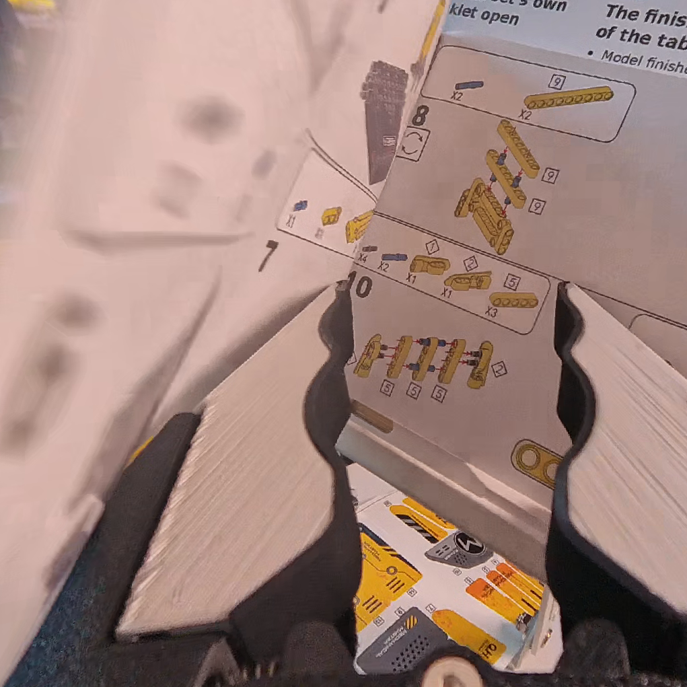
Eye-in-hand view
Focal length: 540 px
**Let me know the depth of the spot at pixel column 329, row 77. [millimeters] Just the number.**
123

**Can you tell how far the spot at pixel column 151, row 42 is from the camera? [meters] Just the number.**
0.067

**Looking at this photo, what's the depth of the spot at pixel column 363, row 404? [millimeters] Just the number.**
183

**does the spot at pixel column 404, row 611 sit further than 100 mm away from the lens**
yes

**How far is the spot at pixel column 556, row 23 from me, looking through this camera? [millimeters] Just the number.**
164

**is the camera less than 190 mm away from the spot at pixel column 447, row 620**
no

